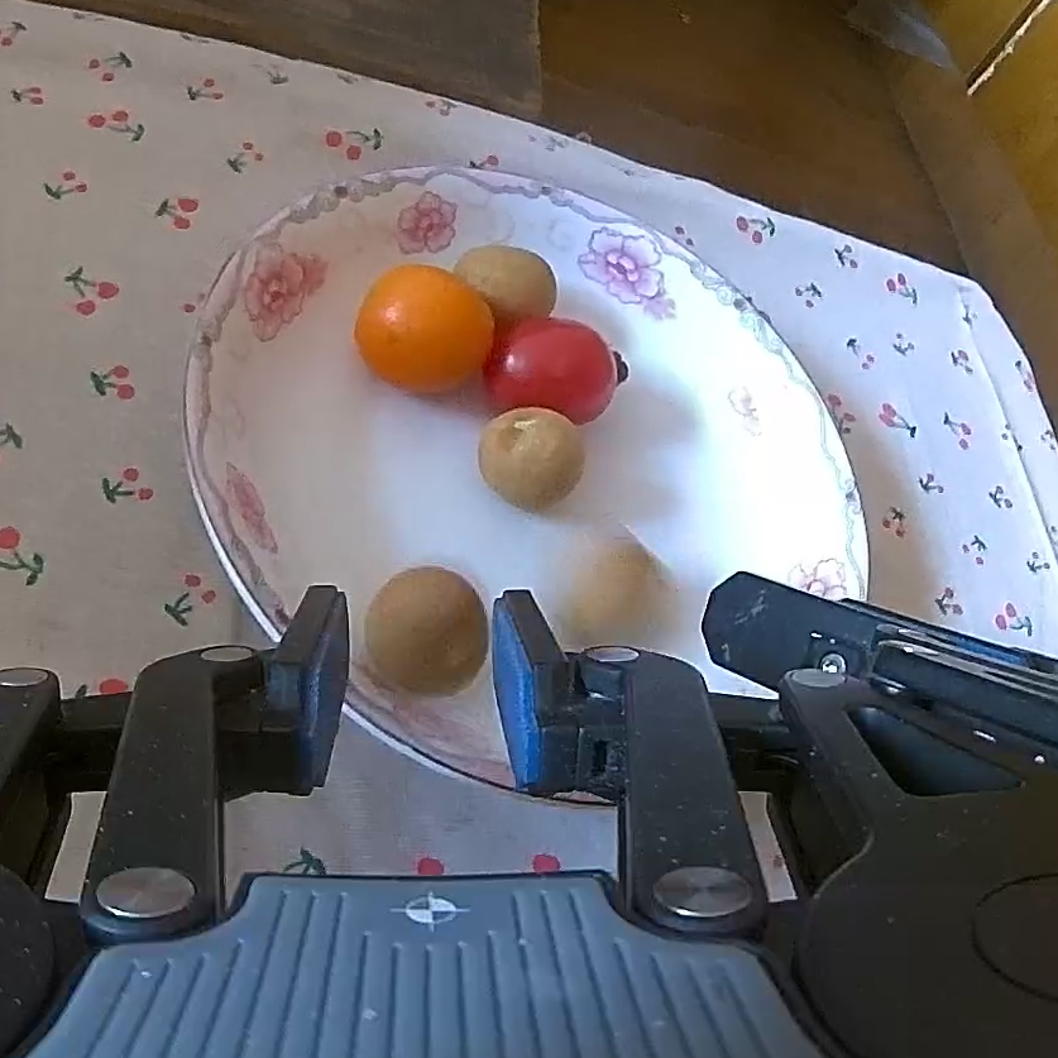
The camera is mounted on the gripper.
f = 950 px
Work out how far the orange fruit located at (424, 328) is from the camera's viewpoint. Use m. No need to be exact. I'd say 0.24 m.
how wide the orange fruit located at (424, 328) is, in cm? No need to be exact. Around 4 cm across.
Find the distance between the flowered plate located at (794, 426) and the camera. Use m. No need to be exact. That's 0.27 m.
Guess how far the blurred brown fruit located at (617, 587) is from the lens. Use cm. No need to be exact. Approximately 23 cm.
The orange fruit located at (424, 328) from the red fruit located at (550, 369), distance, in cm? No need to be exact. My estimate is 4 cm.
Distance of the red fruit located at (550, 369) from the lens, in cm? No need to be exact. 25 cm, roughly.
